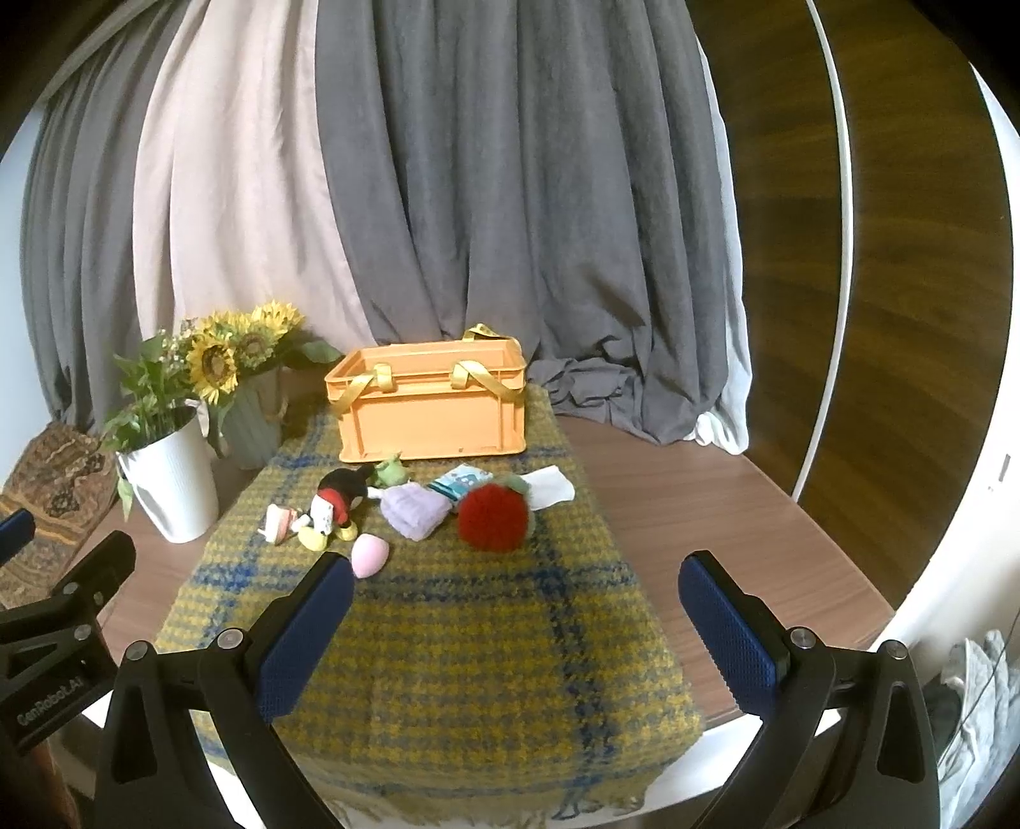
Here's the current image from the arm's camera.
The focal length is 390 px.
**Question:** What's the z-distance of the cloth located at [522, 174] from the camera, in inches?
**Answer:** About 20.9 in

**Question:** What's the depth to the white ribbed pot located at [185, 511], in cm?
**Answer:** About 36.9 cm

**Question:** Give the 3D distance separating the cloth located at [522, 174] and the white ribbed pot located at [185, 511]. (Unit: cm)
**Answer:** About 70.4 cm

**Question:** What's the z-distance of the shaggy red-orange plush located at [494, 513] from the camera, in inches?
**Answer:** About 15.7 in

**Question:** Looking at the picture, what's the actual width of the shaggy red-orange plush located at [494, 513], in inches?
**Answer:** About 2.9 in

